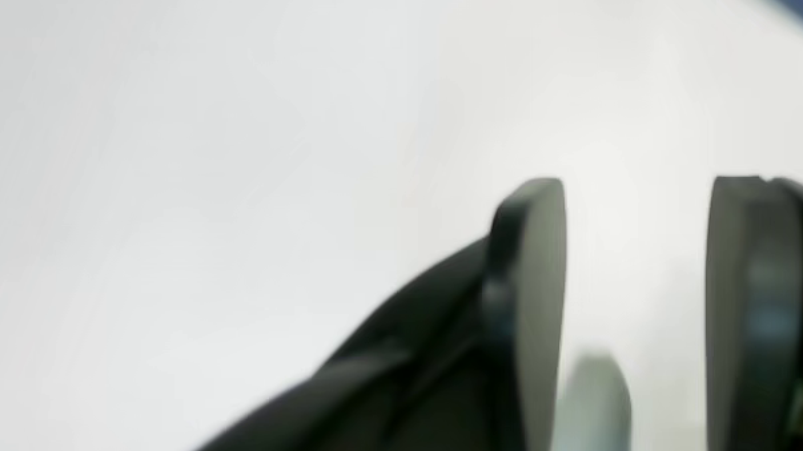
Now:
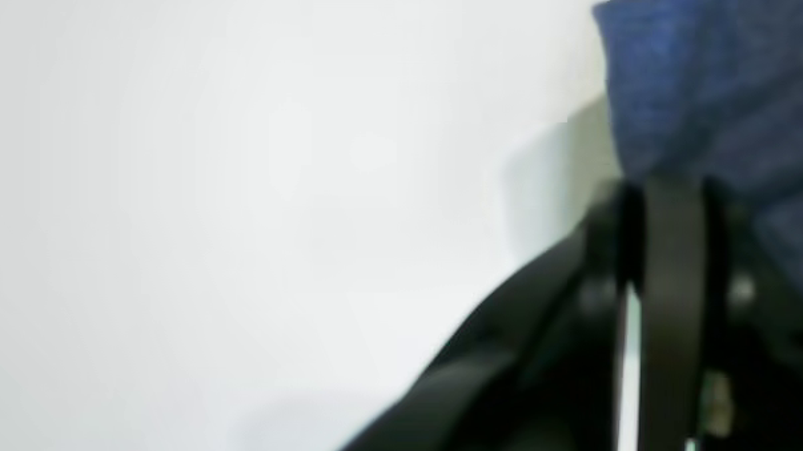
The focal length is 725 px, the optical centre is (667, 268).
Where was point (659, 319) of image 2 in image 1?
moved
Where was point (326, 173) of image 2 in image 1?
out of view
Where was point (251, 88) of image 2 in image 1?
out of view
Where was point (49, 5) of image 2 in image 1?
out of view
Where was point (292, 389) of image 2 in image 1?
out of view
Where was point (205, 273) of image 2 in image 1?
out of view
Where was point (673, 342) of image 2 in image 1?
moved
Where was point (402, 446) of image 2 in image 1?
on the gripper
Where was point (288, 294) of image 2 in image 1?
out of view
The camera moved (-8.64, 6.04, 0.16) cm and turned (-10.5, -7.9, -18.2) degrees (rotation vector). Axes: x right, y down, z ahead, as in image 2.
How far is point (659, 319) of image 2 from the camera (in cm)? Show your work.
Same point in image 1: it moved, so can't triangulate
Depth by eye: about 9.5 cm
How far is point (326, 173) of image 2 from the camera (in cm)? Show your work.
Same point in image 1: out of view, so can't triangulate
Depth by eye: about 18.0 cm
